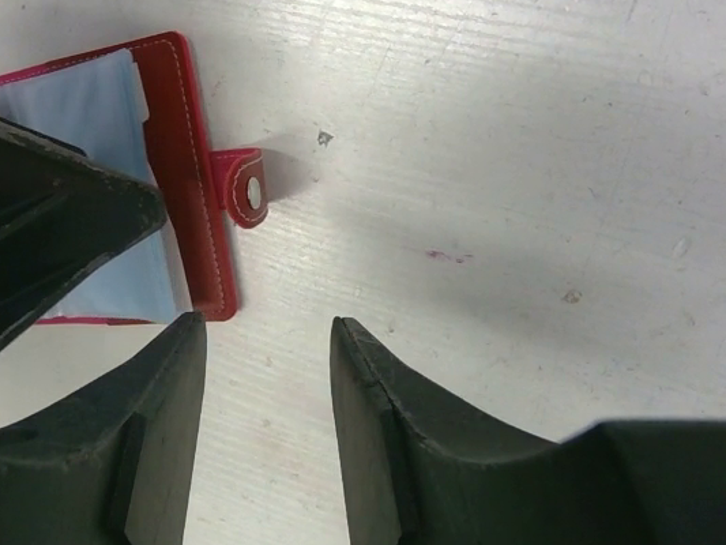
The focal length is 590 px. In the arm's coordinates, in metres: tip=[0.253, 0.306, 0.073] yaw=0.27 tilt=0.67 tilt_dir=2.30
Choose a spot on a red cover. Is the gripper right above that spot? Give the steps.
Red cover: at (203, 179)
Where the gripper would land: (330, 256)
Error right in the picture ≈ -0.045 m
Error up in the picture ≈ 0.026 m
Picture right, in the arm's axes = (cos(yaw), sin(yaw)) = (cos(0.27), sin(0.27)) = (0.964, 0.267)
Picture up, in the arm's axes = (-sin(yaw), cos(yaw)) = (-0.267, 0.964)
Move = error right × picture right + error up × picture up = -0.045 × (0.964, 0.267) + 0.026 × (-0.267, 0.964) = (-0.050, 0.013) m
Target = tip + move = (0.253, 0.306) + (-0.050, 0.013) = (0.203, 0.319) m
Distance to move = √((-0.050)² + 0.013²) = 0.052 m
Lined up (within 0.02 m)? 0.052 ≥ 0.02, so no
